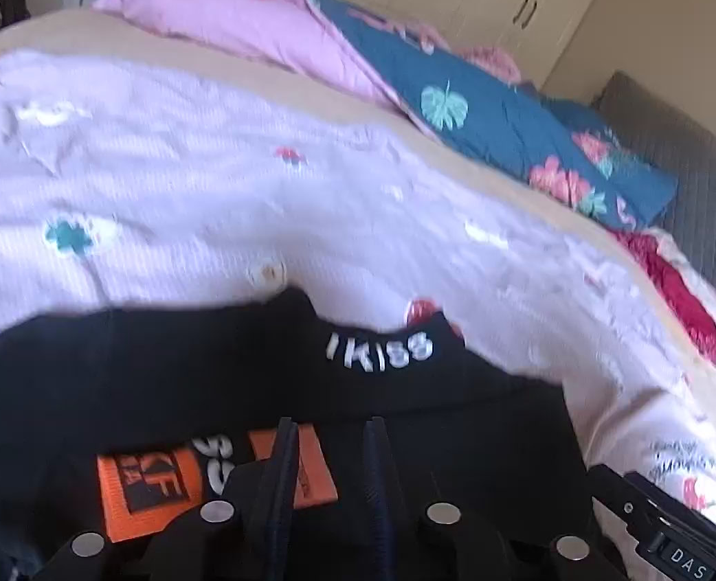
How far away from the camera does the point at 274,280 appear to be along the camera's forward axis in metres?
0.32

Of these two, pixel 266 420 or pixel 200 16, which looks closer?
pixel 266 420

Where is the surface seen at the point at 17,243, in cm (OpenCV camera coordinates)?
(-22.7, -3.8, 21.7)

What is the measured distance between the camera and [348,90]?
3.062ft

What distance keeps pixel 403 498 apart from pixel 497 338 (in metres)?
0.35

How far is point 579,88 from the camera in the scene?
7.359ft

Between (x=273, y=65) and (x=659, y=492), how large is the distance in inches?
41.33

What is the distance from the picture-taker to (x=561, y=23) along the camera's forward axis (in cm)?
216.9

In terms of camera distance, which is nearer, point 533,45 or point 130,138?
point 130,138

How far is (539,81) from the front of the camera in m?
2.50

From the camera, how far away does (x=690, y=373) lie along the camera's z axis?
2.242ft

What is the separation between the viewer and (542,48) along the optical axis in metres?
2.31

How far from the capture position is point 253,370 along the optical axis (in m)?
0.25

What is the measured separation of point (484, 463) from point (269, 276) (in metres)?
0.21

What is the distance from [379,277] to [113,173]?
26.3 cm

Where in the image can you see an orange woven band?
[152,491]

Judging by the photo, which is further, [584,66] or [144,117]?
[584,66]

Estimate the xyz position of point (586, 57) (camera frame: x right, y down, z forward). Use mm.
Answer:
(1497, -1548, 2164)
